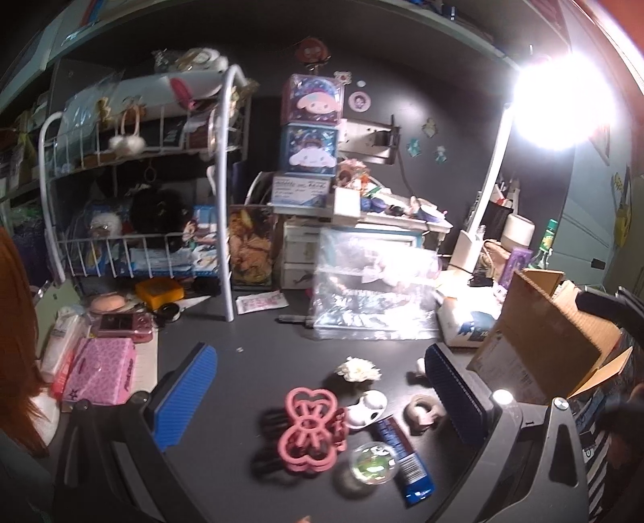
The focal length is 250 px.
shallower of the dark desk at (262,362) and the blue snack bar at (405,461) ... The blue snack bar.
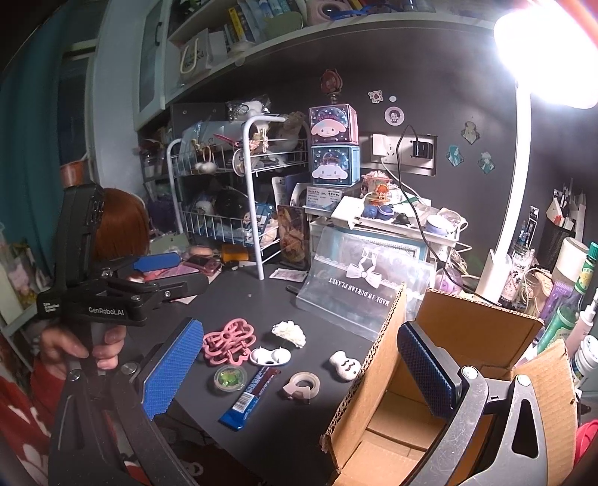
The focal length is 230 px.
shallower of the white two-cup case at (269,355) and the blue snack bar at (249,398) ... The blue snack bar.
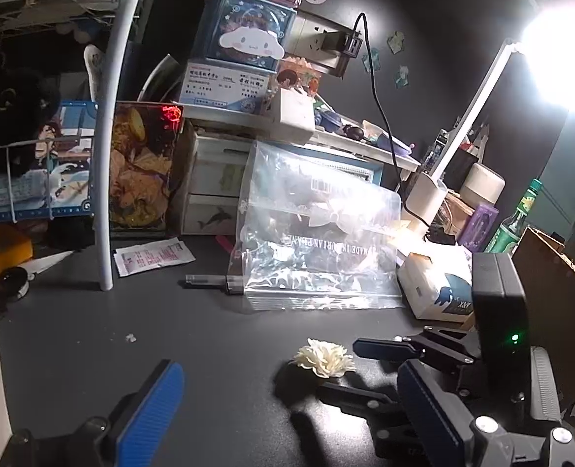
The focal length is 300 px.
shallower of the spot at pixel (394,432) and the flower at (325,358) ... The spot at pixel (394,432).
